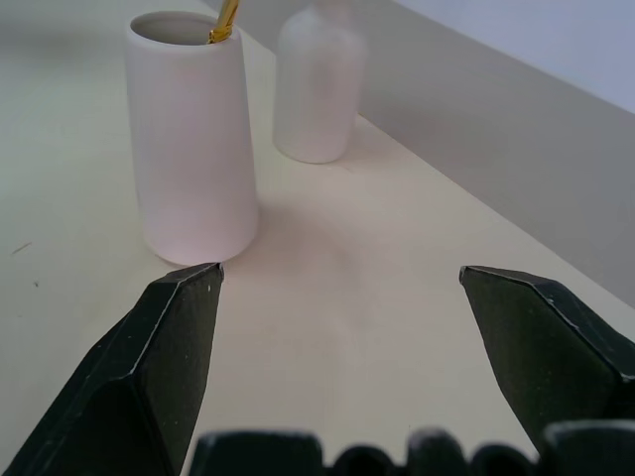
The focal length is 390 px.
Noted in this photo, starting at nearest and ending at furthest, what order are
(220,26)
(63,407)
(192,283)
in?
(63,407)
(192,283)
(220,26)

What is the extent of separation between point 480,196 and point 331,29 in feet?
0.676

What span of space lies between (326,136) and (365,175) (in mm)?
54

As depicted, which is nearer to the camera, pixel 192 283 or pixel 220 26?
pixel 192 283

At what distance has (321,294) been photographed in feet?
0.851

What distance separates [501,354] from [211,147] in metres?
0.169

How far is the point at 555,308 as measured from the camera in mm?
69

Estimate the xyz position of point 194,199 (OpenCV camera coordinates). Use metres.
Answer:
(-0.066, -0.021, 0.220)

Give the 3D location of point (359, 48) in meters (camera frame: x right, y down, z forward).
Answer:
(0.038, -0.152, 0.312)

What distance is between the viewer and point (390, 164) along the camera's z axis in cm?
39.2

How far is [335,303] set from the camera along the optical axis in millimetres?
255

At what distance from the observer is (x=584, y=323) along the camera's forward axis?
0.216 ft

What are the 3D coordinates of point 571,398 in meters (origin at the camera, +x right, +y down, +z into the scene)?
(0.044, 0.027, 0.065)

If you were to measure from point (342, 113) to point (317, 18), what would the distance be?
3.04 inches

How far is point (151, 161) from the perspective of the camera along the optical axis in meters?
0.214

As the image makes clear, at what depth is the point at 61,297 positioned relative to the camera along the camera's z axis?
23.0 centimetres

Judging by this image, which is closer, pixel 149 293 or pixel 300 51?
pixel 149 293

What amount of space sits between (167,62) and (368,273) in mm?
181

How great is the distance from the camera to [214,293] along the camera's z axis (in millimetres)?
100

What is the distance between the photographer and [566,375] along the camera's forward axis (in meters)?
0.066

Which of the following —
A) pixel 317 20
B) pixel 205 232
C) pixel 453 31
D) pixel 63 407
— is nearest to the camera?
pixel 63 407

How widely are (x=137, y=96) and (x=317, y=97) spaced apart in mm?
163
